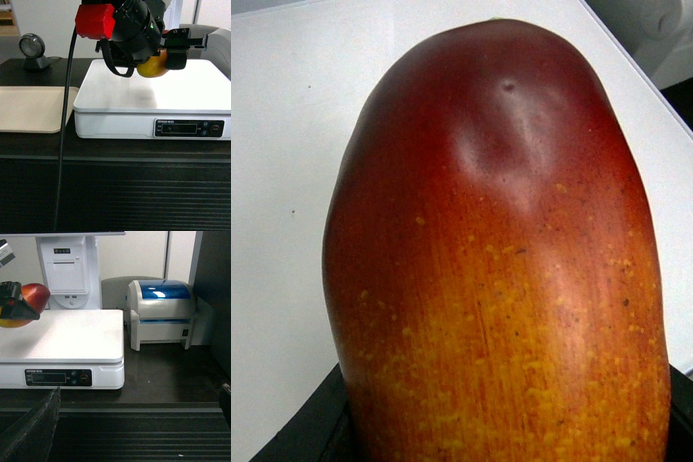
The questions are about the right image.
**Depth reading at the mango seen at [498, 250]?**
0.058 m

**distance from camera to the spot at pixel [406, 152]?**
0.063 m

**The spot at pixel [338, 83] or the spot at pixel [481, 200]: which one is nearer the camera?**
the spot at pixel [481, 200]

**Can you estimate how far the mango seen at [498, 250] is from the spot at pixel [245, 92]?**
0.225 m

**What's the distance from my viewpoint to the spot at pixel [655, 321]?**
0.063 m

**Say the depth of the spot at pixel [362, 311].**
0.062 m

